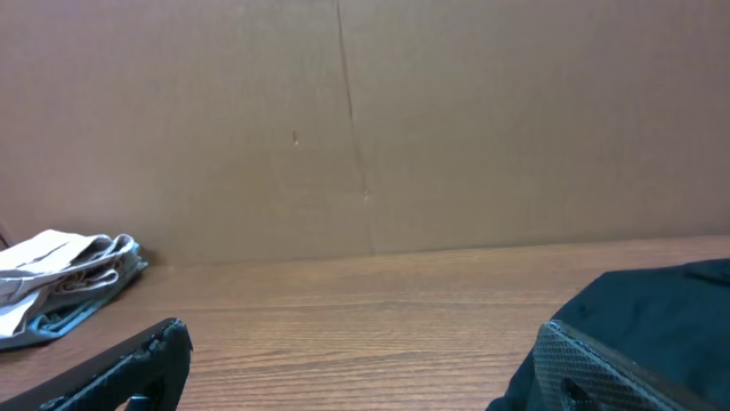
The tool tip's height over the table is two hundred twenty-three millimetres.
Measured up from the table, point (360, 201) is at one hundred four millimetres.
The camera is two hundred eighty-four millimetres above the table.
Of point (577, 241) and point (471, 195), point (577, 241) is lower.
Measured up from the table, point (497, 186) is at one hundred five millimetres.
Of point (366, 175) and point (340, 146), point (340, 146) is higher.
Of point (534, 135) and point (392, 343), point (392, 343) is lower.
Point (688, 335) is twenty-nine millimetres above the table.
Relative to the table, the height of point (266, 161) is one hundred ninety-two millimetres.
